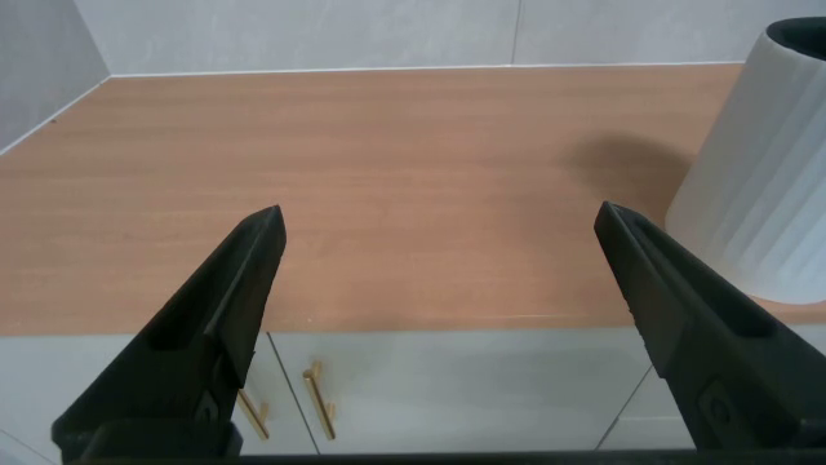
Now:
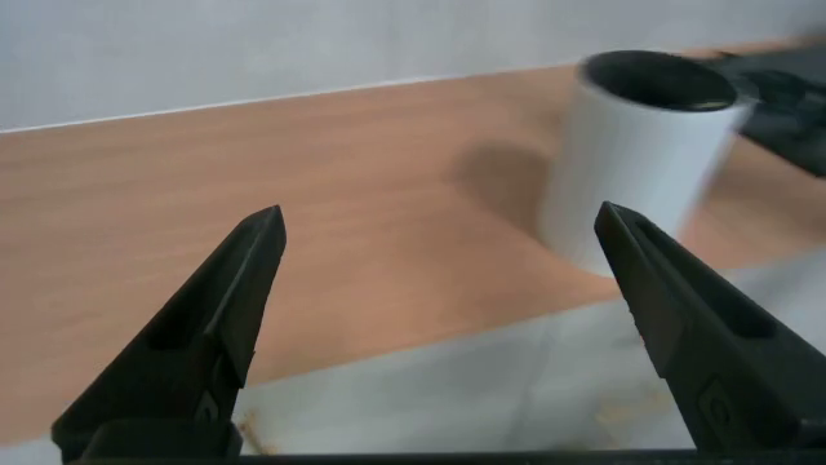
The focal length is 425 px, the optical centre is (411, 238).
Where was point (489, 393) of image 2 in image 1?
[574, 407]
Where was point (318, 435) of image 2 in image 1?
[377, 407]
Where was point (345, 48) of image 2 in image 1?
[471, 22]
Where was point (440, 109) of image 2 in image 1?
[564, 94]
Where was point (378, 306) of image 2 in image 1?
[465, 278]
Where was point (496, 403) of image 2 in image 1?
[579, 422]
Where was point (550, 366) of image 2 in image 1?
[655, 393]
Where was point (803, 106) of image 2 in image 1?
out of view
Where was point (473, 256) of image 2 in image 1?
[581, 245]
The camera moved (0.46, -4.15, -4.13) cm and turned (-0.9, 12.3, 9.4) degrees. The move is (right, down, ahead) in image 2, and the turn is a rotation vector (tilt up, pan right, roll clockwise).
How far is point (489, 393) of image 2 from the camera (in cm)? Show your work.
In image 1: (574, 407)
Lens distortion: small
With the camera's turn undone = (574, 407) rotated by (0.9, -12.3, -9.4) degrees = (498, 370)
Disparity in y = 370 − 393 = -23 px
Pixels from centre = 370 − 238 = 132 px
Depth = (focal length × move down − pixels from centre × move ahead) ÷ disparity = (425 × (-4.15) − 132 × (-4.13)) ÷ (-23) = (-1763.75 − (-545.16)) ÷ (-23) = -1218.59 ÷ (-23) = 53.0 cm
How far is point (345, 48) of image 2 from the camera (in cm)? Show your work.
In image 1: (471, 22)
Lens distortion: small
With the camera's turn undone = (471, 22) rotated by (0.9, -12.3, -9.4) degrees = (343, 14)
Disparity in y = 14 − 48 = -34 px
Pixels from centre = 14 − 238 = -224 px
Depth = (focal length × move down − pixels from centre × move ahead) ÷ disparity = (425 × (-4.15) − (-224) × (-4.13)) ÷ (-34) = (-1763.75 − 925.12) ÷ (-34) = -2688.87 ÷ (-34) = 79.1 cm
